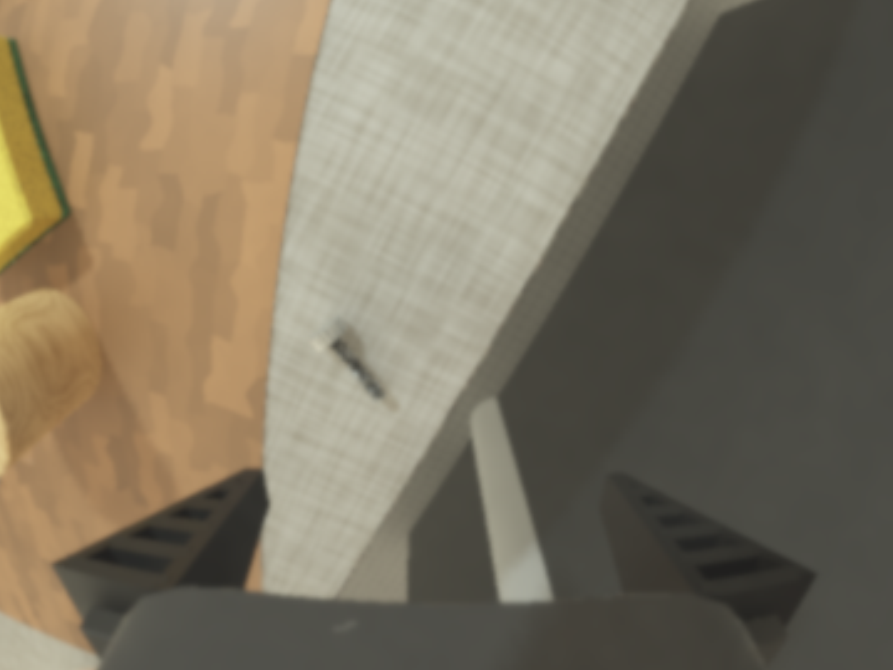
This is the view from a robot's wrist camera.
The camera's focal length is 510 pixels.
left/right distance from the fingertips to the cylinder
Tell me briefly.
Maybe 14.8cm left.
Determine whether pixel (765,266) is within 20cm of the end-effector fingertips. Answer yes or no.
No.
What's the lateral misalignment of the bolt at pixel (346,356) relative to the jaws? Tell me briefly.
It comes to 3.4cm left.
